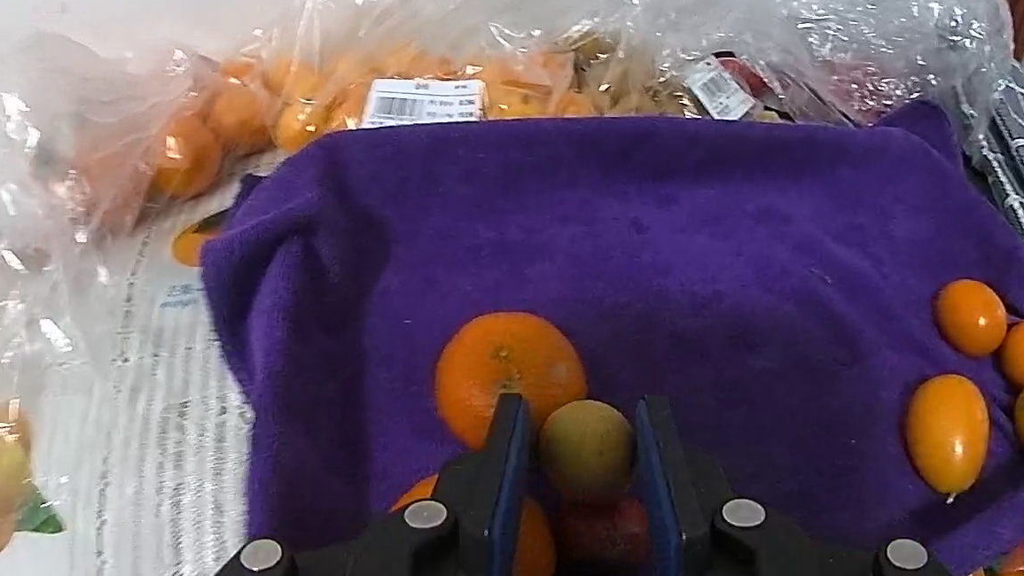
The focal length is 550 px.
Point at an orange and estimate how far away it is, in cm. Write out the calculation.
Pixel: (499, 354)
Edges: (441, 417), (563, 335)
Span in the image = √((563 − 441)² + (417 − 335)²) = 147 px
True span ≈ 4.0 cm
Depth = focal length × true span / span in the image = 550 × 4.0 / 147 = 15.0 cm
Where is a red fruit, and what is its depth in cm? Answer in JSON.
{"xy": [607, 534], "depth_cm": 12.1}
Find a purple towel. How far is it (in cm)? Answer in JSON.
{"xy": [755, 275], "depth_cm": 22.0}
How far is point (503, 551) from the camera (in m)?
0.077
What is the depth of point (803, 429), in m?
0.168
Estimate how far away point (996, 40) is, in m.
0.255
